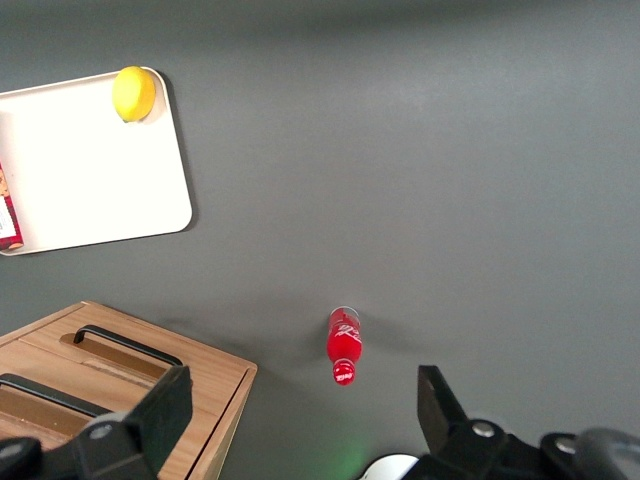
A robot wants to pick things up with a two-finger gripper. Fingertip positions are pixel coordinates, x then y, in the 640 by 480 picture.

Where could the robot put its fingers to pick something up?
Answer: [[322, 354], [360, 379]]

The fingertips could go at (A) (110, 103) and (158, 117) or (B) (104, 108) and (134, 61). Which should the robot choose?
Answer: A

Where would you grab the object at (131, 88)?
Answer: [[127, 124], [154, 74]]

